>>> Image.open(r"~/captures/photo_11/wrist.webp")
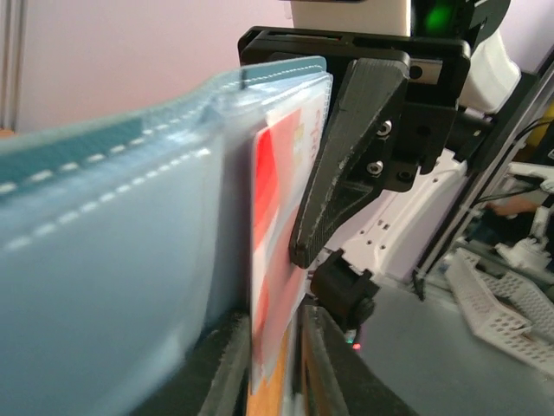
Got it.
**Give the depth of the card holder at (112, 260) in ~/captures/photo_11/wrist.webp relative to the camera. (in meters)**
0.054

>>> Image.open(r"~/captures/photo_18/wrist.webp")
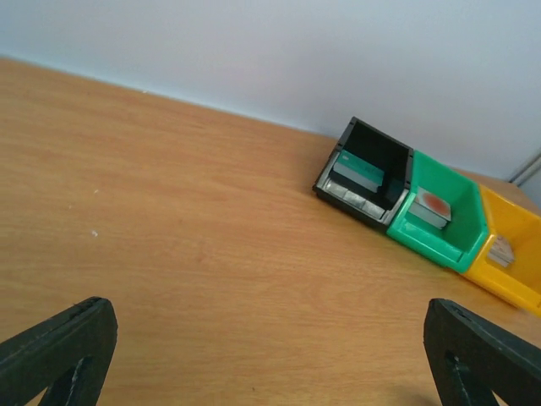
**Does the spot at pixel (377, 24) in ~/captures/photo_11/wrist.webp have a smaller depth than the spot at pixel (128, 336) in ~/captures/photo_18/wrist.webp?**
Yep

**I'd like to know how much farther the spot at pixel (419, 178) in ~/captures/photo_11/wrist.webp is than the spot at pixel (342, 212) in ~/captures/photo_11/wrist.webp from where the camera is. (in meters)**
0.302

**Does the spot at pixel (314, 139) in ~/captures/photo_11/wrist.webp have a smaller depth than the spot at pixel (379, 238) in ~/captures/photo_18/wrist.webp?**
Yep

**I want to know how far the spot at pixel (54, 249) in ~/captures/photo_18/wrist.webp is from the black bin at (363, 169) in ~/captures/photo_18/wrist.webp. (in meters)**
0.469

